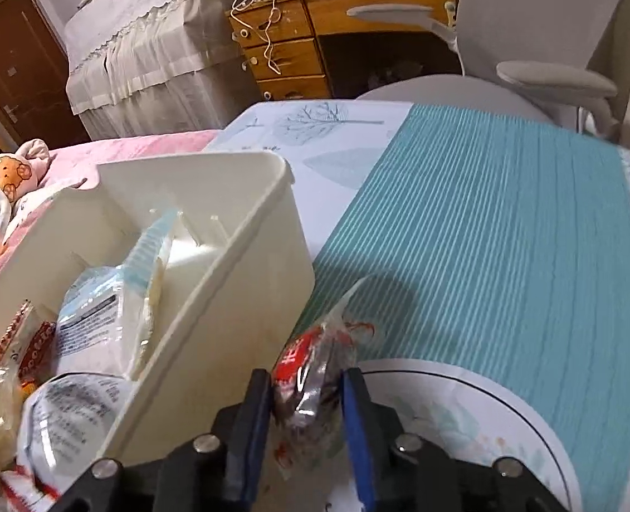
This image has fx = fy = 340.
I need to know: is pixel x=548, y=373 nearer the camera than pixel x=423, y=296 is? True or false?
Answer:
true
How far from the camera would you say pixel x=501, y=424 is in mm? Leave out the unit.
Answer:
135
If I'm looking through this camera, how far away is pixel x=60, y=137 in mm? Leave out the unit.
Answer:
2373
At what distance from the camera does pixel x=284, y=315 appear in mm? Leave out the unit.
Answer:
180
